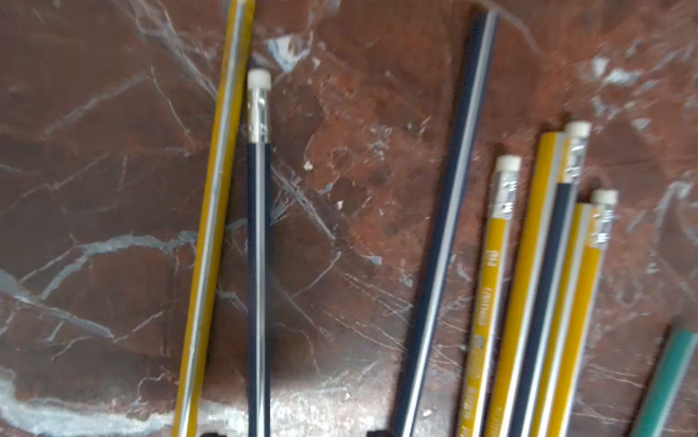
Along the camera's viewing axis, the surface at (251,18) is 11 centimeters out.
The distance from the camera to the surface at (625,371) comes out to 16 centimeters.
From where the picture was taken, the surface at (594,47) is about 14 centimeters away.
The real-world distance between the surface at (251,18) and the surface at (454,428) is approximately 15 centimeters.
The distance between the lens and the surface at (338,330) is 12 centimeters.
